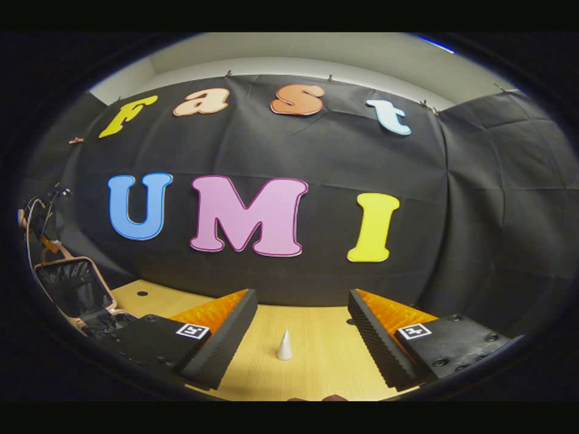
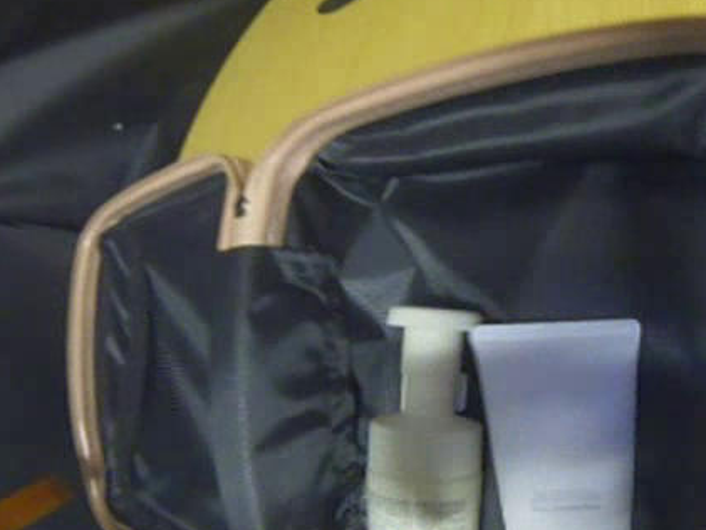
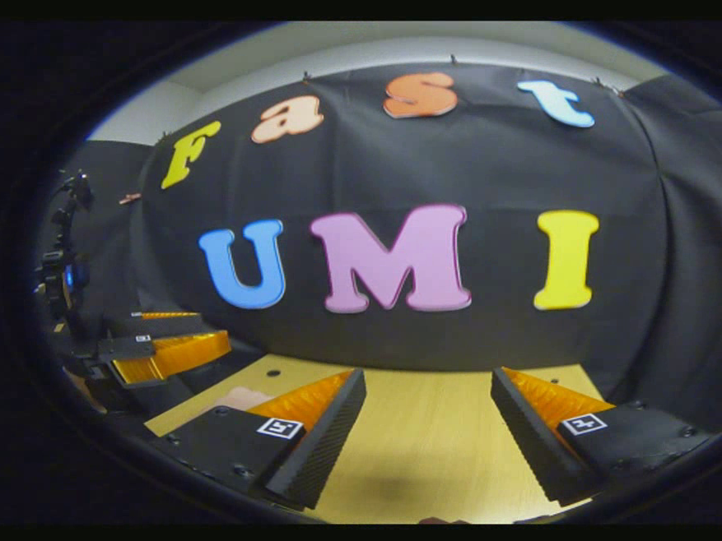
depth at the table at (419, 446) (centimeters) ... 40.2
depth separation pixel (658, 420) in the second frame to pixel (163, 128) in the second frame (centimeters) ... 38.0
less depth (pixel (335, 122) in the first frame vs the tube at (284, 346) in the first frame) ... tube at (284, 346) in the first frame
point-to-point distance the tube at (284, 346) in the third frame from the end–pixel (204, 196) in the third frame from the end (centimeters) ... 55.9
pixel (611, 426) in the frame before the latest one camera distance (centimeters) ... 16.5
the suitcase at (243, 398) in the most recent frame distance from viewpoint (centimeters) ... 64.9
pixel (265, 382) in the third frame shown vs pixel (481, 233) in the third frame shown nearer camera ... pixel (481, 233) in the third frame shown
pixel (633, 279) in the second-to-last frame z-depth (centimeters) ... 18.0
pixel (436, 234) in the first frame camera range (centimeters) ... 58.3
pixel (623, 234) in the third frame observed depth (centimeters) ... 34.8
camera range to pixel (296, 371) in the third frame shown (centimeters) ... 77.7
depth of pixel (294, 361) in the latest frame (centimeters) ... 84.2
